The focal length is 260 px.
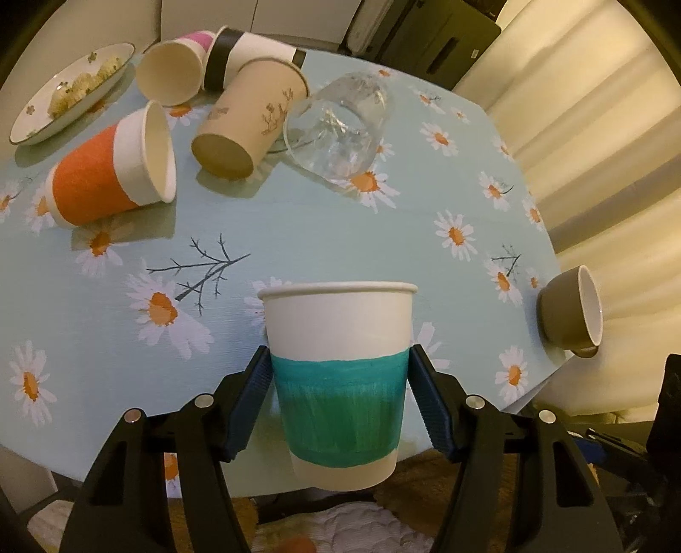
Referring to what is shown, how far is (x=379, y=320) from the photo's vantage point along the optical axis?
92 millimetres

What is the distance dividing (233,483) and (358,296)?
0.142 m

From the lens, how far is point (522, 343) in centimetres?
23.2

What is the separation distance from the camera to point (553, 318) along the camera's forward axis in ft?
0.741

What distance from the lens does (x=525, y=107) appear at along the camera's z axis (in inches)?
24.69

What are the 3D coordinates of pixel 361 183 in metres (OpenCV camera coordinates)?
(0.016, -0.087, 0.214)

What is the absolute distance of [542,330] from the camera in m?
0.252

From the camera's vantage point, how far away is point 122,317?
0.123 meters

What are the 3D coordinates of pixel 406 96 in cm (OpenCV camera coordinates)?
(9.2, -26.8, 29.7)

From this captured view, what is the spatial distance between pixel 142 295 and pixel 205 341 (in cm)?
5.3

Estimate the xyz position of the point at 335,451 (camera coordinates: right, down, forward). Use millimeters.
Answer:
(-3, 66, 89)

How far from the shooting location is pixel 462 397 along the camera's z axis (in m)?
0.079

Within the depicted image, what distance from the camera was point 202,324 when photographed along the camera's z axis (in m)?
0.142

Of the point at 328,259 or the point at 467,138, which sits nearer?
the point at 328,259

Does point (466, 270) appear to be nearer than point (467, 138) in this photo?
Yes

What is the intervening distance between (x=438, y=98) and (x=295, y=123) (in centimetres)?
29.7

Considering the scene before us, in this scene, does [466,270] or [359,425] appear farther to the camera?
[466,270]

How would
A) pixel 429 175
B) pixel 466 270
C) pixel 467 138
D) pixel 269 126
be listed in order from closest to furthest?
pixel 269 126 → pixel 466 270 → pixel 429 175 → pixel 467 138

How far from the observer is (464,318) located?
21.0cm

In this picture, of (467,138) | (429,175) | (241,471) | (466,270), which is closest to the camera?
(241,471)

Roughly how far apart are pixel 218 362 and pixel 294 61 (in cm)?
25.9

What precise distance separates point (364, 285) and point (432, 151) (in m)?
0.259

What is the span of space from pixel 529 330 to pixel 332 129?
0.980 ft
